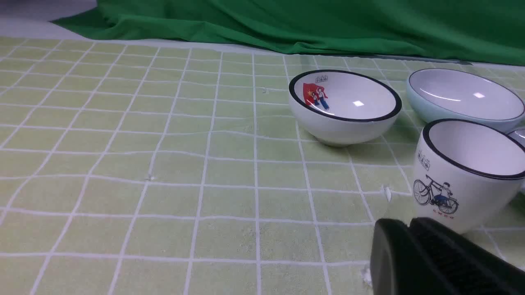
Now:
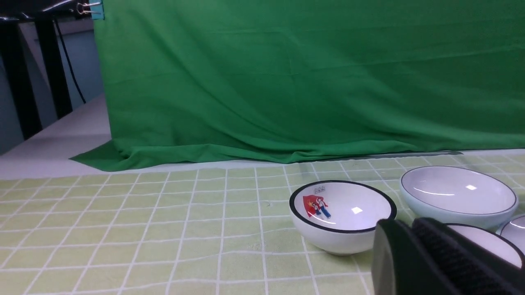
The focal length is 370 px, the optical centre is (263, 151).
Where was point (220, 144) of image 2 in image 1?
[216, 24]
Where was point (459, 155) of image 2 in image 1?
[469, 65]
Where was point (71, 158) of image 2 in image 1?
[51, 21]
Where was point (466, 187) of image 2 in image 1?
[474, 94]
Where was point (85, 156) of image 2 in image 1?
[68, 20]
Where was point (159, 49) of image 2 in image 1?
out of view
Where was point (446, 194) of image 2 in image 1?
[451, 99]
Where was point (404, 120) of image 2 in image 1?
[420, 19]
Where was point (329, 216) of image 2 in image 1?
[327, 108]
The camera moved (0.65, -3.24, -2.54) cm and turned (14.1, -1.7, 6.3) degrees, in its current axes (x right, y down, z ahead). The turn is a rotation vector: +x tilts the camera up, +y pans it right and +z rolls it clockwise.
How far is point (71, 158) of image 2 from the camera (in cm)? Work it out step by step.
In image 1: (51, 21)
Lens distortion: small
Without the rotation = (51, 21) rotated by (-14.1, 1.7, -6.3) degrees = (67, 140)
Disparity in y = 140 - 158 = -18 px
Pixels from centre = 140 - 151 = -11 px
Depth = (focal length × move down - pixels from centre × move ahead) / disparity = (370 × (-3.24) - (-11) × (-2.54)) / (-18) = (-1198.8 - 27.94) / (-18) = -1226.74 / (-18) = 68.2 cm
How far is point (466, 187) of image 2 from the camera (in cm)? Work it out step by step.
In image 1: (474, 94)
Lens distortion: small
Without the rotation = (474, 94) rotated by (-14.1, 1.7, -6.3) degrees = (483, 162)
Disparity in y = 162 - 187 = -25 px
Pixels from centre = 162 - 151 = 11 px
Depth = (focal length × move down - pixels from centre × move ahead) / disparity = (370 × (-3.24) - 11 × (-2.54)) / (-25) = (-1198.8 - (-27.94)) / (-25) = -1170.86 / (-25) = 46.8 cm
